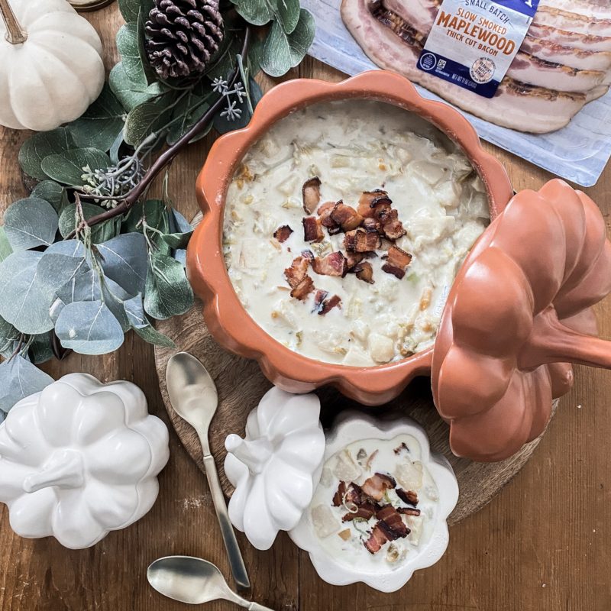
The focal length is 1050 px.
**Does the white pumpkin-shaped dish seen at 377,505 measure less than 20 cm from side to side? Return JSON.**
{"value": true}

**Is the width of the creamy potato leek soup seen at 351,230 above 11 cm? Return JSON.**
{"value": true}

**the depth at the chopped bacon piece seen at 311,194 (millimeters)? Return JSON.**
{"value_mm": 771}

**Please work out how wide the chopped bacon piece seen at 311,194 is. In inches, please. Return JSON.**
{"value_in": 0.5}

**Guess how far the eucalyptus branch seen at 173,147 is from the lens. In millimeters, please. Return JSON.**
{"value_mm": 789}

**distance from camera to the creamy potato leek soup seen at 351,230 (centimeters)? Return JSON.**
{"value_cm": 77.1}

